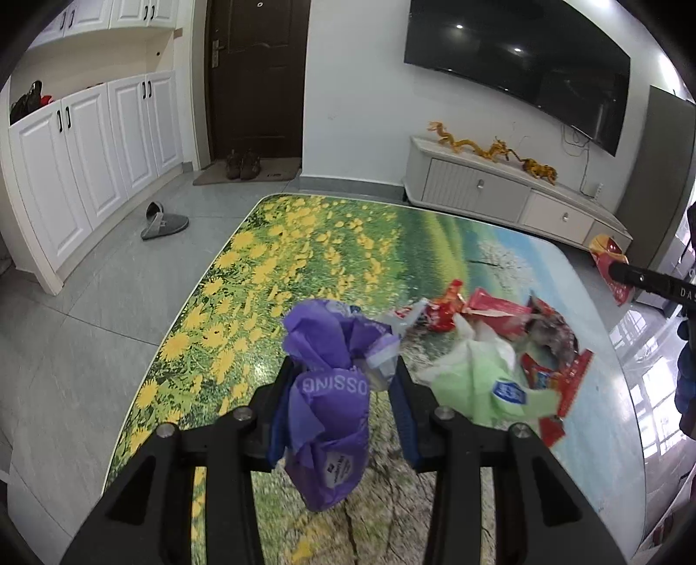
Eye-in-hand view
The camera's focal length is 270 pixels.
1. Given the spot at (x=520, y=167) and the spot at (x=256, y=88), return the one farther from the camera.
The spot at (x=256, y=88), by depth.
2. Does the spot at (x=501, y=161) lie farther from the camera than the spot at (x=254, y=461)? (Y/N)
Y
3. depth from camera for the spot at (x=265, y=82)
Around 150.2 centimeters.
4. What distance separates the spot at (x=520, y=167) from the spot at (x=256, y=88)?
About 193.8 centimeters, straight-line.
